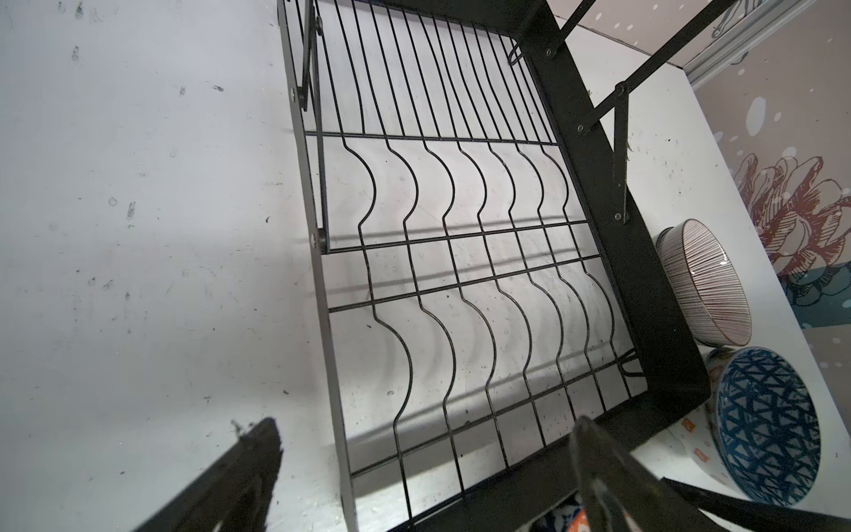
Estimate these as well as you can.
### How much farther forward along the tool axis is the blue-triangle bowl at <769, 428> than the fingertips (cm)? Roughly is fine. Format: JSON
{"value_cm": 12}

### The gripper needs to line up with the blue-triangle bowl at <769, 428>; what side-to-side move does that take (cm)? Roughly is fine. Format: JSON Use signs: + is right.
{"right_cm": 33}

